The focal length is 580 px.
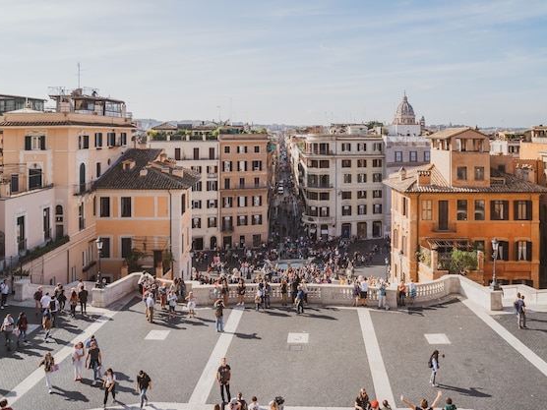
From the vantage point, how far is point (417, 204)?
4132cm

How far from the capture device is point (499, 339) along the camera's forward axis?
22.7 m

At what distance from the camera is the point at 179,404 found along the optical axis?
57.1 ft

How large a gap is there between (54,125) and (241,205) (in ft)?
125

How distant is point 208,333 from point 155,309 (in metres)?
4.19

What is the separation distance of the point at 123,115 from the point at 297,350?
37746 mm

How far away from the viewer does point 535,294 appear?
27838 millimetres

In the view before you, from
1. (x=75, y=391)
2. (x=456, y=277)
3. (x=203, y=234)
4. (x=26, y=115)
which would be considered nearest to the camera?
(x=75, y=391)

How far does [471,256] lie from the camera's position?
36.9 metres

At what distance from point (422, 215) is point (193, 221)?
37405 mm

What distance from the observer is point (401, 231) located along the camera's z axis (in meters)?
44.4

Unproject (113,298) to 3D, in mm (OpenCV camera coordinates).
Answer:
(-7653, 4474, 27448)

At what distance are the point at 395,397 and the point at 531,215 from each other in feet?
92.9

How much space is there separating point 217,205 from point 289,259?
13.4 m

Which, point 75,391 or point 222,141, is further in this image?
point 222,141

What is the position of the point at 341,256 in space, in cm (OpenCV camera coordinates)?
(797, 597, 6732)

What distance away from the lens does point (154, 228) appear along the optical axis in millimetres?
42588

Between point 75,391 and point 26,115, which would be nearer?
point 75,391

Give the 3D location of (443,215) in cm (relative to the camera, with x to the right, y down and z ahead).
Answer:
(1214, 77, 4138)

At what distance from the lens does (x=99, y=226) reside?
4358 cm

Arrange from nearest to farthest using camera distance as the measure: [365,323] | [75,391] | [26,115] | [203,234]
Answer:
[75,391] < [365,323] < [26,115] < [203,234]

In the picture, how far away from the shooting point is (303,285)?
27.1 m

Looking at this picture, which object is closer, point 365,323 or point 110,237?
point 365,323
